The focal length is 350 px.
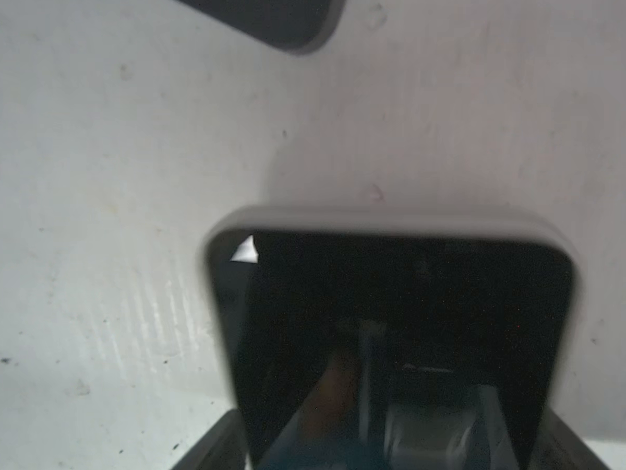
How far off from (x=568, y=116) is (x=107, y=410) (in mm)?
146

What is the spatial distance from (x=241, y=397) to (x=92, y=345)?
49 millimetres

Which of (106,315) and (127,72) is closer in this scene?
(127,72)

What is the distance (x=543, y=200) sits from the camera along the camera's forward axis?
71 mm

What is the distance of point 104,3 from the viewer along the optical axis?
0.254 feet

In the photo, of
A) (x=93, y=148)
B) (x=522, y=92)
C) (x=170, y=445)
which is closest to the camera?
(x=522, y=92)

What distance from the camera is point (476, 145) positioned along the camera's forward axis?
70mm

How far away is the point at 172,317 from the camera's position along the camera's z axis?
10.2 cm

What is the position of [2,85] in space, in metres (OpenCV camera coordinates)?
(-0.069, -0.032, 0.089)

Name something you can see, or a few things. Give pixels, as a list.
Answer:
- phone (388, 316)

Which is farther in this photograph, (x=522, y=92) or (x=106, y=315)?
(x=106, y=315)

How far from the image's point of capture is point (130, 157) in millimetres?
88

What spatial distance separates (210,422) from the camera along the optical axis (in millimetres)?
113

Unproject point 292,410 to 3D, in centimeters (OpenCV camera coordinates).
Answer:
(-0.4, 4.0, 8.9)

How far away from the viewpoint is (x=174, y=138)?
84 millimetres

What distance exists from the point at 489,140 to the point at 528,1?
0.024 meters

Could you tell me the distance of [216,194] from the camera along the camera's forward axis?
0.284 feet

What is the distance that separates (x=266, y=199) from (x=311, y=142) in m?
0.017
